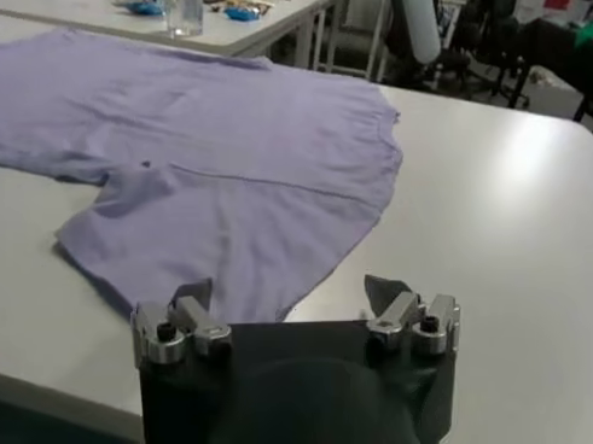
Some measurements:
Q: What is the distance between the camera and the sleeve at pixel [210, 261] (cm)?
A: 24.8
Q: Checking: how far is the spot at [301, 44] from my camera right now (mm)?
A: 1767
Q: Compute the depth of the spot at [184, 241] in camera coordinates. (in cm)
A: 25.9
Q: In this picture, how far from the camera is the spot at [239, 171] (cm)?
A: 34.3
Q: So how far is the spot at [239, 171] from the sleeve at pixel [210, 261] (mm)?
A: 116
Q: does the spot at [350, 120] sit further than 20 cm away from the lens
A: Yep
